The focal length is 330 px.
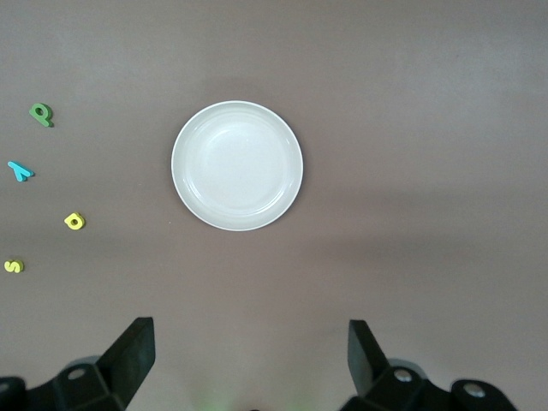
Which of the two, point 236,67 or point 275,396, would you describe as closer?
point 236,67

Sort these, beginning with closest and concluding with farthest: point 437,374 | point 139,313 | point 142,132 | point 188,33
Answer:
1. point 188,33
2. point 142,132
3. point 139,313
4. point 437,374

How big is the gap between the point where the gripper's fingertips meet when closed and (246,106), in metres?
0.384

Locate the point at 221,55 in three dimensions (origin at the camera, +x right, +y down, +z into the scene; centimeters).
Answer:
(-8.0, -22.2, 48.2)

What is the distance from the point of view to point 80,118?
0.499 metres

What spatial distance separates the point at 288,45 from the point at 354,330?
0.449 m

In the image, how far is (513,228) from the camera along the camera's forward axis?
22.09 inches

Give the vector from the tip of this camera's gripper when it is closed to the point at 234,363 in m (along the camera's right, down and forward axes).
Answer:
(-0.068, 0.233, 0.452)

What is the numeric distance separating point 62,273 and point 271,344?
38.6 centimetres

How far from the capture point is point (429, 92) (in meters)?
0.503

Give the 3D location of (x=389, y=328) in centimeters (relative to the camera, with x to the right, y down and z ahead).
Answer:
(20.6, 22.2, 60.3)

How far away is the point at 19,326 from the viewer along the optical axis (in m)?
0.585

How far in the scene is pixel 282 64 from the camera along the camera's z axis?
1.601ft

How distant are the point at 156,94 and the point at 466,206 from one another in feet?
1.730

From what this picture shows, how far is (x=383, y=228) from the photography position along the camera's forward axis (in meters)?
0.555

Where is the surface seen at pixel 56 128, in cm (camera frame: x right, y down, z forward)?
(-33.5, -12.0, 50.1)

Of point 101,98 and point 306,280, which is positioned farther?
point 306,280

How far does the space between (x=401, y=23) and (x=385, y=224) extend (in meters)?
0.306

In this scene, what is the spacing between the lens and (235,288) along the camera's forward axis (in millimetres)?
577

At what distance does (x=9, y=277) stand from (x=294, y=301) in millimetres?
491

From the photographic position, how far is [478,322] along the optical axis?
0.603 metres

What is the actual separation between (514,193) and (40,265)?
2.644 feet

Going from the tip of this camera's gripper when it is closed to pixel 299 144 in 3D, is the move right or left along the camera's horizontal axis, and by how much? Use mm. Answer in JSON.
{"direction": "right", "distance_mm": 47}

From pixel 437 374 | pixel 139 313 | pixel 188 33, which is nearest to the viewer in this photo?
pixel 188 33

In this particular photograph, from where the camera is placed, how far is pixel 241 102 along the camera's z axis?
1.566ft

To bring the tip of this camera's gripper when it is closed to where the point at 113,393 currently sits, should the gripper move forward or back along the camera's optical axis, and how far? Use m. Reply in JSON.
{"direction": "back", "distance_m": 0.050}

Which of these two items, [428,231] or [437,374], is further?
[437,374]
